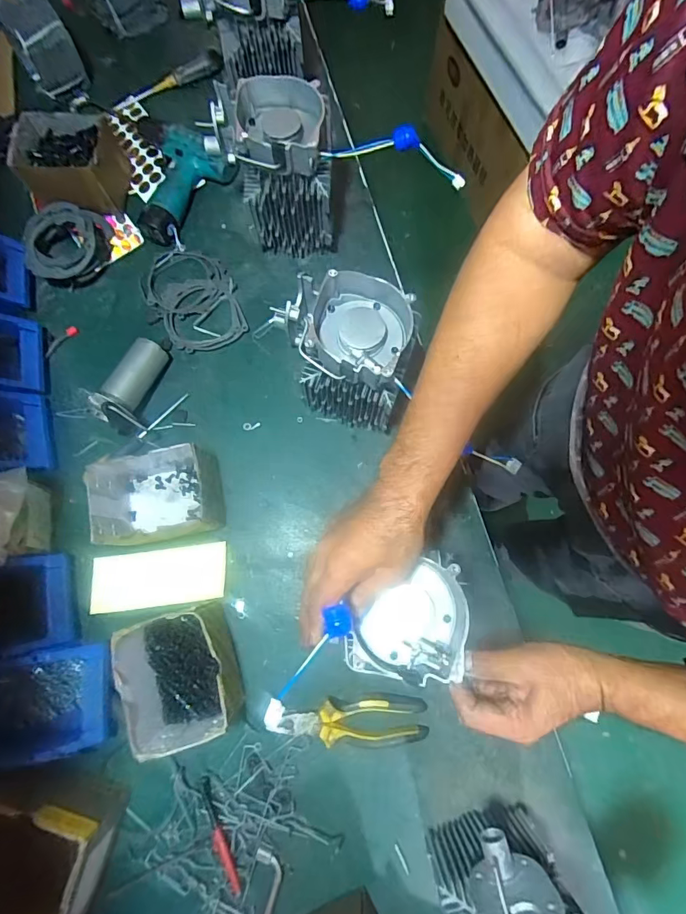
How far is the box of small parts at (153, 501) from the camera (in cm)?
59.9
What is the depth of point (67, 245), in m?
0.658
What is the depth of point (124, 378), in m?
0.606
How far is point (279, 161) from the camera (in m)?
0.586
